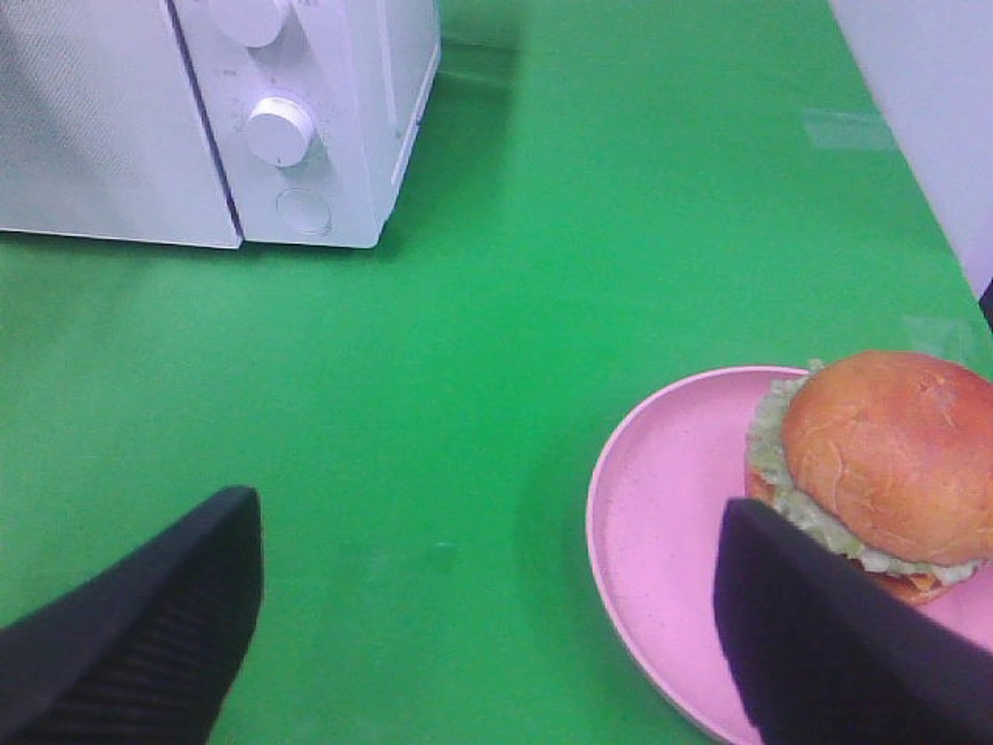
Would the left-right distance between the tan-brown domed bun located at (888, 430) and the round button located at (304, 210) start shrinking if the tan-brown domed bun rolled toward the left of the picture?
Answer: yes
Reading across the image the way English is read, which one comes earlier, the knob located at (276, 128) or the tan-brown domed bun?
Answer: the knob
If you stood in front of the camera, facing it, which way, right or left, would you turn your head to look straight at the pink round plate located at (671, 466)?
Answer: left
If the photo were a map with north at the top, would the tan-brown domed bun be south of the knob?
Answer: yes
